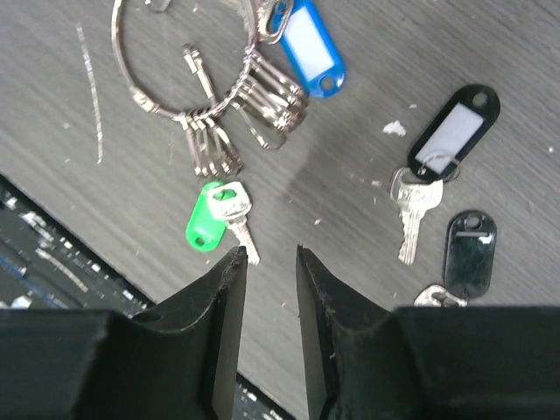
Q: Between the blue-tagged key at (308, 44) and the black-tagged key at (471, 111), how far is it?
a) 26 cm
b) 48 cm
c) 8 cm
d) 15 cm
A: c) 8 cm
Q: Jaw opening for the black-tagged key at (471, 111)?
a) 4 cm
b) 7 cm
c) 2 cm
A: c) 2 cm
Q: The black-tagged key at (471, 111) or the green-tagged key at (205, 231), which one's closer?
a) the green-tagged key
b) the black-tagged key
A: b) the black-tagged key
